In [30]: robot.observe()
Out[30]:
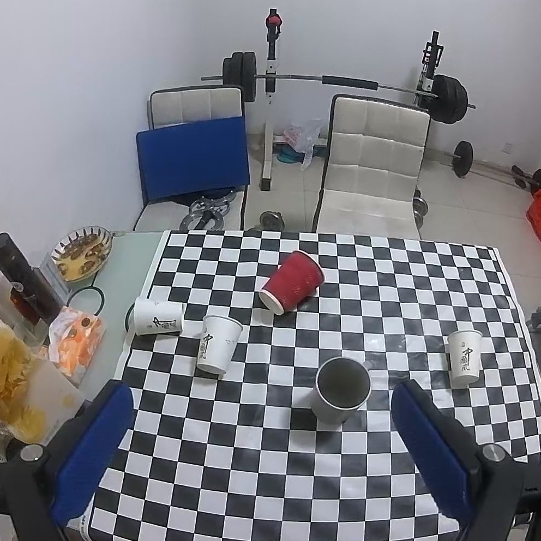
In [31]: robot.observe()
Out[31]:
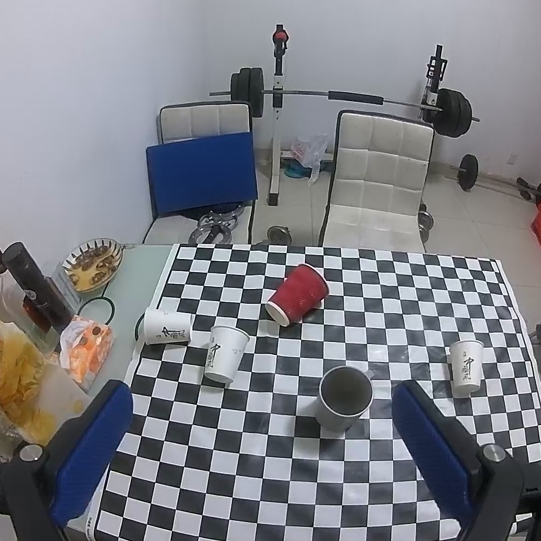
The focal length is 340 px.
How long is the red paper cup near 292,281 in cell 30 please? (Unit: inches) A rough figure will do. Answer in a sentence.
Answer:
In real life, the red paper cup near 292,281 in cell 30 is about 5 inches long.
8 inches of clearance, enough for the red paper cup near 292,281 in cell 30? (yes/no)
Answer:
Yes.
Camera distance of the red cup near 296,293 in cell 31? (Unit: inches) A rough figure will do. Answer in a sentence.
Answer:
The red cup near 296,293 in cell 31 sits 25 inches from the camera.
